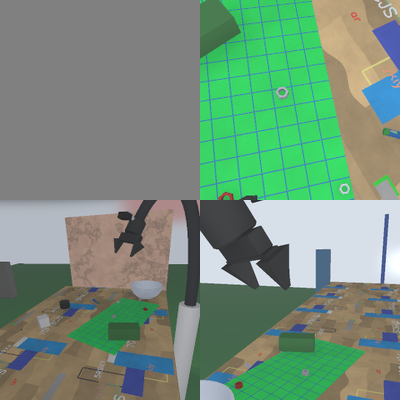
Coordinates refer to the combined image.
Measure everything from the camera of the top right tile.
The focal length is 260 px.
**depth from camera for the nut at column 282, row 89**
About 39.7 cm.

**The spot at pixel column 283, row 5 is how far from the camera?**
About 44.7 cm.

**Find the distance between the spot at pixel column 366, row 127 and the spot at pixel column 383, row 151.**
About 4.2 cm.

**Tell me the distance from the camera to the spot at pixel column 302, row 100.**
About 39.7 cm.

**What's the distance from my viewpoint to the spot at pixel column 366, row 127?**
About 38.1 cm.

